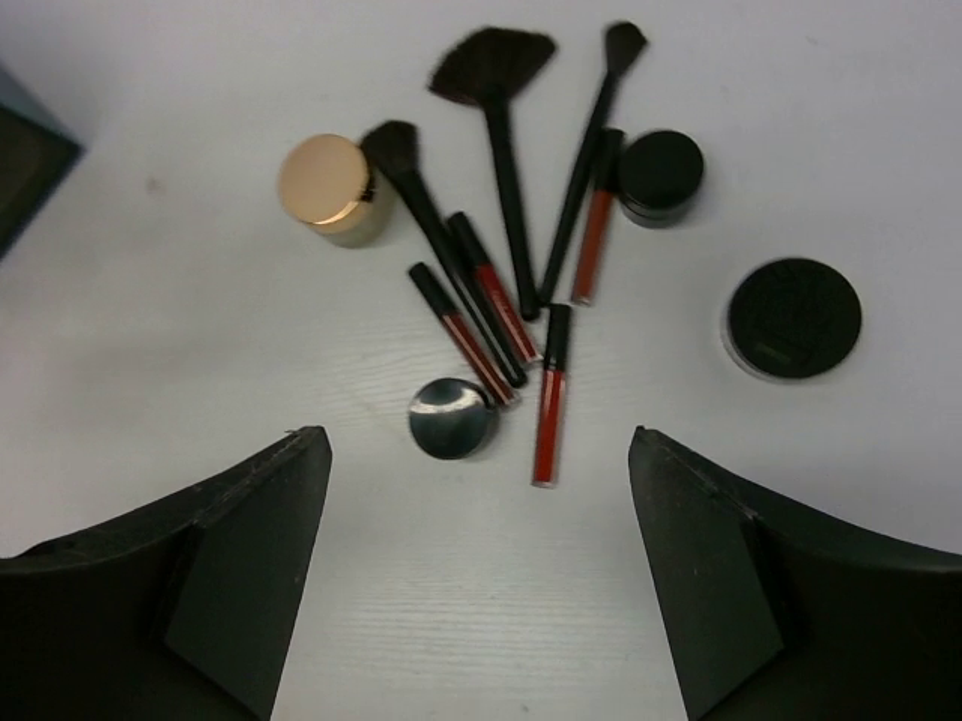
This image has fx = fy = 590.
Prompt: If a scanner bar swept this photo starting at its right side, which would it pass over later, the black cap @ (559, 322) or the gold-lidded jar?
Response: the gold-lidded jar

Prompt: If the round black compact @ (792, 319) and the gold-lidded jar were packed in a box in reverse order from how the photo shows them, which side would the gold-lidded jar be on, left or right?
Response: right

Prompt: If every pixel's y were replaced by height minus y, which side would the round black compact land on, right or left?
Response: right

